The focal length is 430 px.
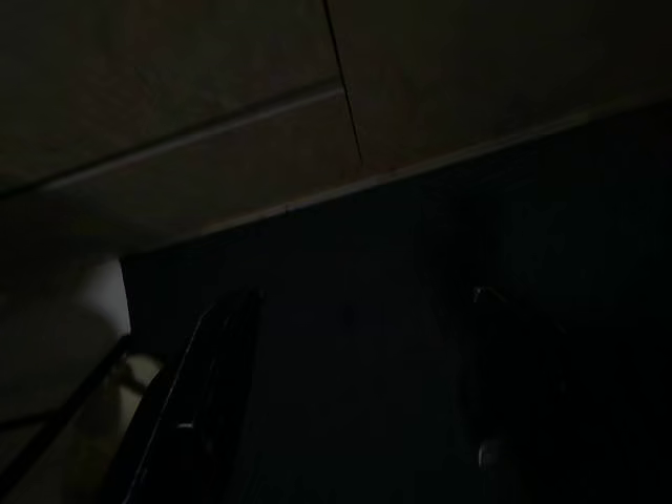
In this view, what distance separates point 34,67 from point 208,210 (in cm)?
33.6

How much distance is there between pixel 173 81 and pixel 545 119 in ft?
1.620

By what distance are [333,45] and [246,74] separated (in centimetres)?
7.2

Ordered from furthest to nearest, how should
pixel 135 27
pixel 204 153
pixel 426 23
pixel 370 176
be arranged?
pixel 370 176
pixel 204 153
pixel 426 23
pixel 135 27

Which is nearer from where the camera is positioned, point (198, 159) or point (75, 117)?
point (75, 117)

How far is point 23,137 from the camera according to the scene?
0.344 meters

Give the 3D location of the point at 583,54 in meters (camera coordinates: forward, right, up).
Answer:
(0.434, 0.250, 0.200)

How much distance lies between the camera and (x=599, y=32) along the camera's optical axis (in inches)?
15.82

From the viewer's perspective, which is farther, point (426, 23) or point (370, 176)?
point (370, 176)

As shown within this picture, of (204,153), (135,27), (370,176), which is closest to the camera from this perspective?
(135,27)

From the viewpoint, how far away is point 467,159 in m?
0.695

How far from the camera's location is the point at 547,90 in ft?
1.637

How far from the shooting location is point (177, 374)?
0.239ft

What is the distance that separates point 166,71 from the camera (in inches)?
12.32

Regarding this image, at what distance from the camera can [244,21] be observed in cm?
28.5

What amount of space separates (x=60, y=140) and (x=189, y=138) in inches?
4.17

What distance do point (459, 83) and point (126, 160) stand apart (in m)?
0.340

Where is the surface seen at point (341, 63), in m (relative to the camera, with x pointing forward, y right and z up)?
(0.352, 0.002, 0.153)

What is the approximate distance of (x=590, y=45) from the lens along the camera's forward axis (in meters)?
0.421

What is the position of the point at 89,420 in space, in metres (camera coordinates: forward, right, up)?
(0.692, -0.411, -0.284)

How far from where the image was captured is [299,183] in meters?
0.594

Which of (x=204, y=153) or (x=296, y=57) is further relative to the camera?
(x=204, y=153)

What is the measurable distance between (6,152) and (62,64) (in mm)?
128
